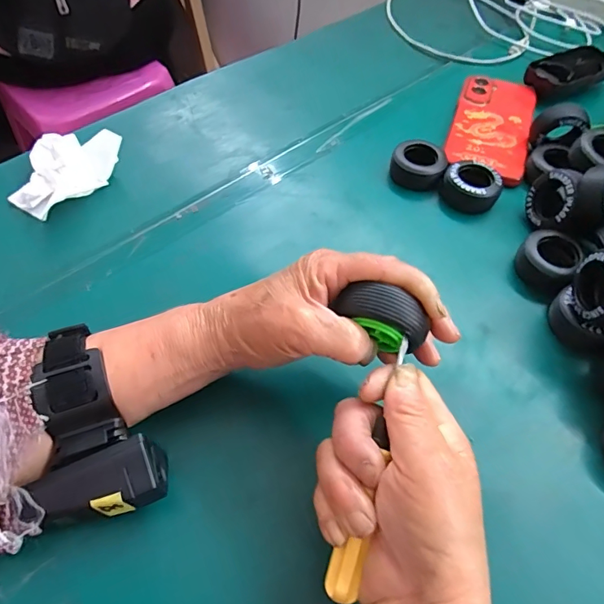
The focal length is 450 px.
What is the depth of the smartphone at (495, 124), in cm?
45.6
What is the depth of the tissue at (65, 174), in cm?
38.9
